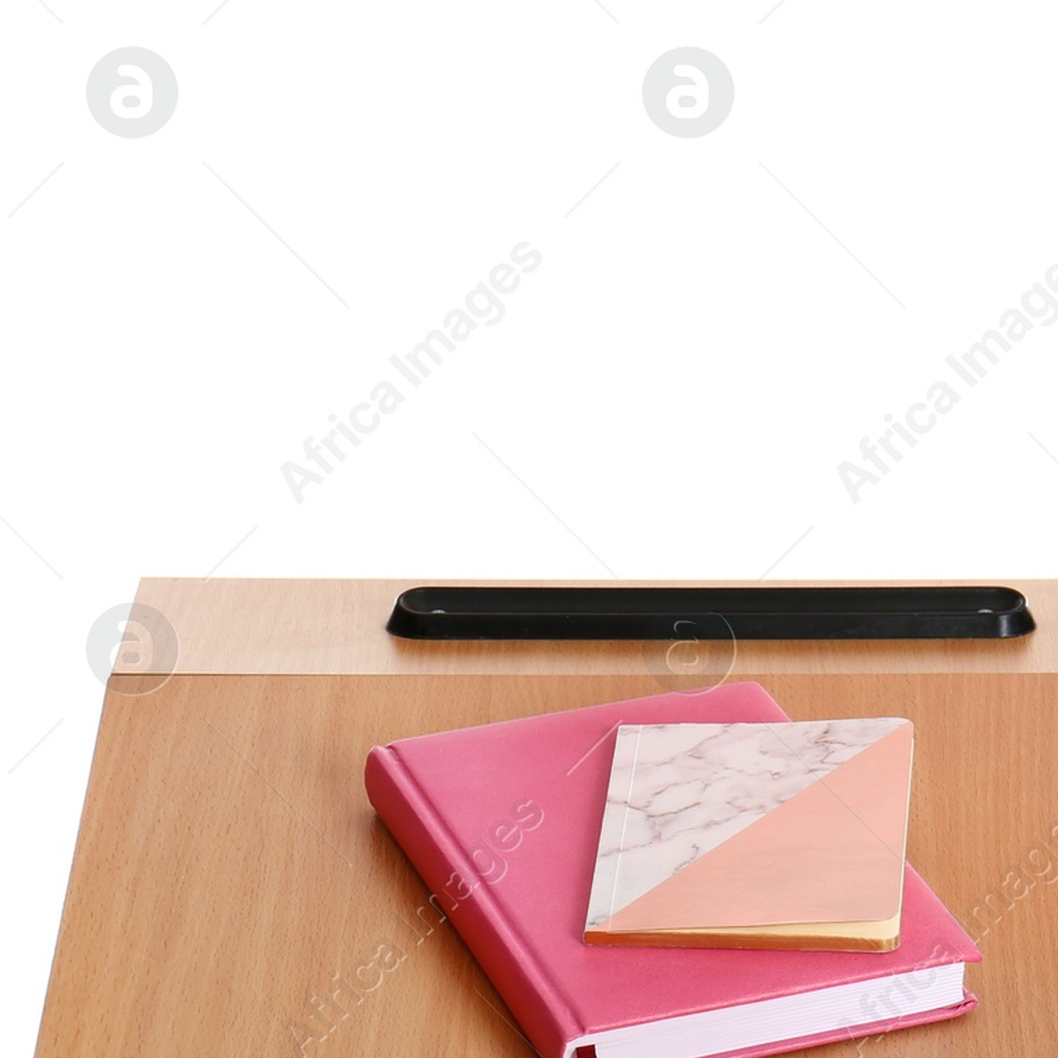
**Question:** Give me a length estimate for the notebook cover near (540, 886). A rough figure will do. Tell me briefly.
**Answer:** Around 0.2 m, longest side.

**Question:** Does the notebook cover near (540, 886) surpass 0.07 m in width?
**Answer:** yep

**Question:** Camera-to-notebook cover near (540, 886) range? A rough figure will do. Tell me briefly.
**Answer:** About 1.4 m.

